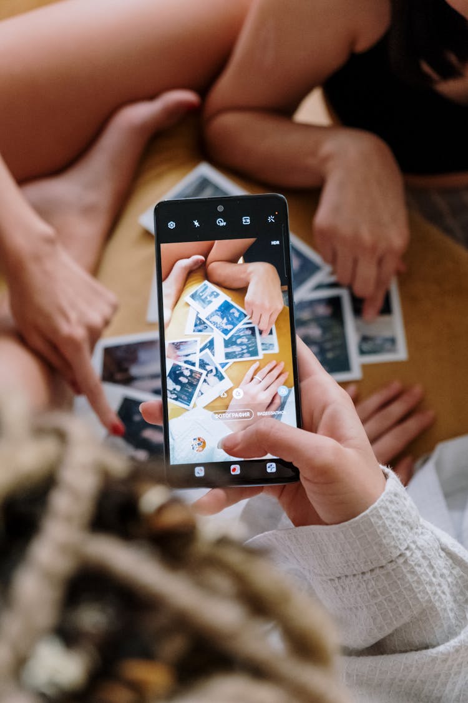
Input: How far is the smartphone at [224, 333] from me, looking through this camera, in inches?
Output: 23.1 in, roughly.
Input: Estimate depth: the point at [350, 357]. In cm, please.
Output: I'd say 74.4 cm.
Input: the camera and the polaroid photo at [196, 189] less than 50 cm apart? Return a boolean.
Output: False
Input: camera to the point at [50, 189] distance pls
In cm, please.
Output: That's 77.3 cm.
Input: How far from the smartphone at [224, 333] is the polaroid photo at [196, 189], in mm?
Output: Around 226 mm.
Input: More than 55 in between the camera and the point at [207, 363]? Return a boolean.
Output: False
